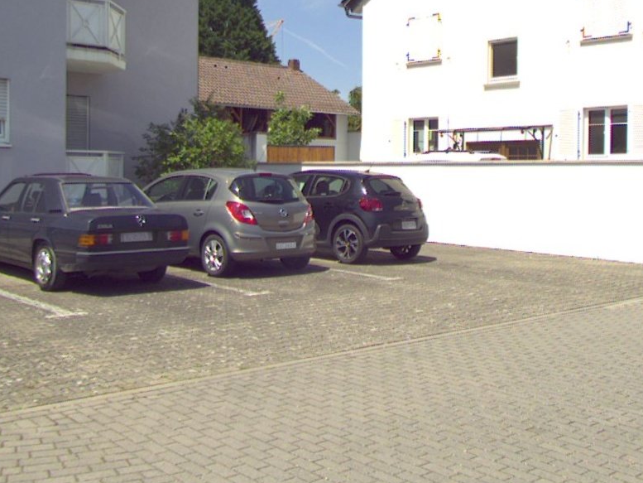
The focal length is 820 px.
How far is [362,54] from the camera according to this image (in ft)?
83.4

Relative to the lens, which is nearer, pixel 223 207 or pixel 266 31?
pixel 223 207

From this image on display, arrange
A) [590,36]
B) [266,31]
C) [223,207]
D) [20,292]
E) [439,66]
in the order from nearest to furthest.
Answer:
[20,292] < [223,207] < [590,36] < [439,66] < [266,31]

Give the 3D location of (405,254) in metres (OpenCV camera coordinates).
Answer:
(1.45, 0.21, 14.38)

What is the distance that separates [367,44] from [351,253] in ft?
40.5

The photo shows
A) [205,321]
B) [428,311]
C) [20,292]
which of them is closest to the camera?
[205,321]

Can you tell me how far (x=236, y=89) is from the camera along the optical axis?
115ft

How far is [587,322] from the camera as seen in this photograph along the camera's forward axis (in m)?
8.55

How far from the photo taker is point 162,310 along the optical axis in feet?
28.4

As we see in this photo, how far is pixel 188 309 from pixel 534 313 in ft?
12.1

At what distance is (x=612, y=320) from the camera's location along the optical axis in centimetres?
873

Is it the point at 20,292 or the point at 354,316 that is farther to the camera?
the point at 20,292

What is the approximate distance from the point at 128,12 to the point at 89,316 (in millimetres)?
11437

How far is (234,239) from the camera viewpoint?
11.2m

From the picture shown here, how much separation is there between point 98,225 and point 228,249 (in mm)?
2274

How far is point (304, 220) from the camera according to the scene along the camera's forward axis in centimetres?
1187

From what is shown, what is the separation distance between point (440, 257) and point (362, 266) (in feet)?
6.91

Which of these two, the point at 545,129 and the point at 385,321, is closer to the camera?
the point at 385,321

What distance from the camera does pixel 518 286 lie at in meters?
10.8

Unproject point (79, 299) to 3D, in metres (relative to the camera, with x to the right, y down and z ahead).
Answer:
(-2.73, 0.62, 9.18)

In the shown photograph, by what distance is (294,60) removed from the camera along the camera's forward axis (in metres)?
41.2

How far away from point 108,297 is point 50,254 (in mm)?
1031

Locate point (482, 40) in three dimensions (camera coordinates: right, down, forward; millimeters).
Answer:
(4361, -5273, 22174)
